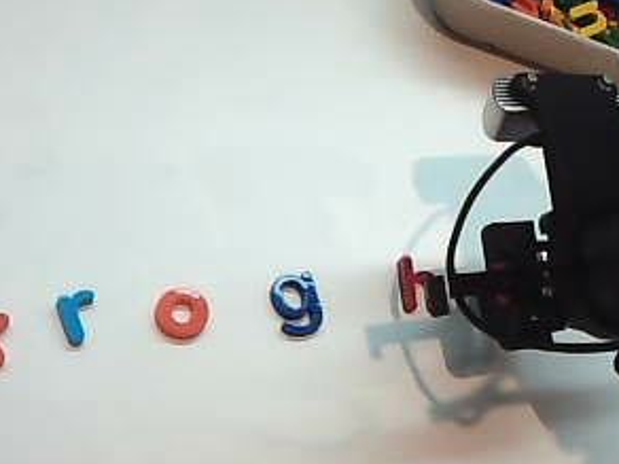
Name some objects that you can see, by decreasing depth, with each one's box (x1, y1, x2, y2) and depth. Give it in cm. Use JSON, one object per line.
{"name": "colorful plastic letter", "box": [568, 0, 611, 38], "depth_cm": 64.5}
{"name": "colorful plastic letter", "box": [269, 271, 324, 337], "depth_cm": 48.5}
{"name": "red letter o", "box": [155, 288, 210, 341], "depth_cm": 45.8}
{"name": "colorful plastic letter", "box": [55, 288, 95, 347], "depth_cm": 43.4}

